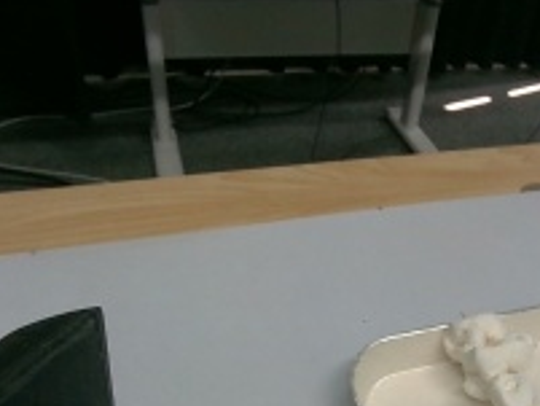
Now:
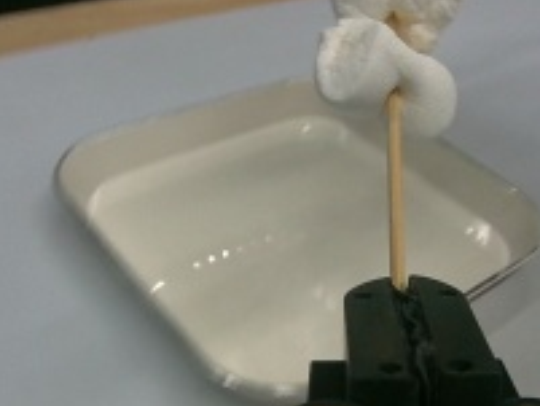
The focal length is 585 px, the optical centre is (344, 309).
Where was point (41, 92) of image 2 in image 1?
[334, 264]
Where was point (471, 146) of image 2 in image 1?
out of view
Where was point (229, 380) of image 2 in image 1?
out of view
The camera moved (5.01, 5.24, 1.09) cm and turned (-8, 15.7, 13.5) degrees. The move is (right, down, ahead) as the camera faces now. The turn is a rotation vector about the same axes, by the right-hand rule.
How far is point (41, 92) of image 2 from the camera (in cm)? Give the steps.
Same point in image 1: (334, 264)
Lens distortion: small
Corrected for the turn = (334, 264) rotated by (8, -15.7, -13.5) degrees = (147, 200)
Disparity in y = 200 - 92 = 108 px
Pixels from centre = 200 - 309 = -109 px
Depth = (focal length × move down - pixels from centre × move ahead) / disparity = (585 × 5.24 - (-109) × 1.09) / 108 = (3065.4 - (-118.81)) / 108 = 3184.21 / 108 = 29.5 cm
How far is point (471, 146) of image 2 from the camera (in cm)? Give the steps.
Same point in image 1: out of view, so can't triangulate
Depth by eye ≈ 29.7 cm
